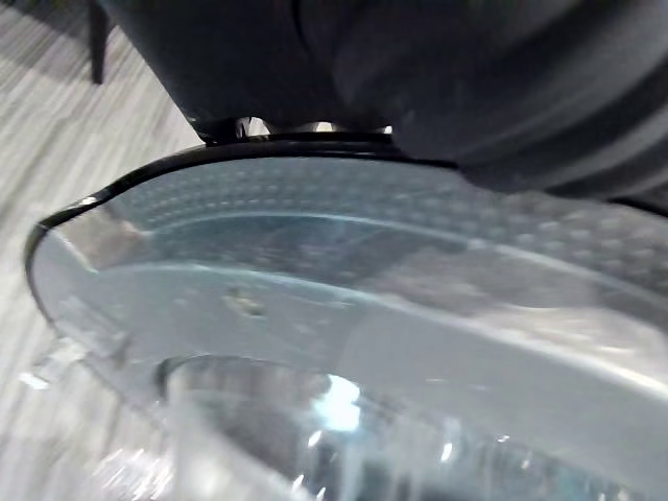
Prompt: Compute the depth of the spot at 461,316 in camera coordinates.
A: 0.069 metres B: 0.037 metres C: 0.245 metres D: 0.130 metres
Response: A

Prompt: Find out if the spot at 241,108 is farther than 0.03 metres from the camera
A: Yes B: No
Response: A

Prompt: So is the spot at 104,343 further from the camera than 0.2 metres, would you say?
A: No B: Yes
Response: A

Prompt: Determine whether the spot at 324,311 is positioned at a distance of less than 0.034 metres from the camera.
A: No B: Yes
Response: A

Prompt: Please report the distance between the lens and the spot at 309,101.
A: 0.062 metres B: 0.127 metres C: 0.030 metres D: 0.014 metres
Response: A

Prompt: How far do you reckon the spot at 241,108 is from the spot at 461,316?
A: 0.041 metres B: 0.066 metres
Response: B

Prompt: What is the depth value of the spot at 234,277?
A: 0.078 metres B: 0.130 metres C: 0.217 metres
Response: A

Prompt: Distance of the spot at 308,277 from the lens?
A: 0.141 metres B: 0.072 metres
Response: B

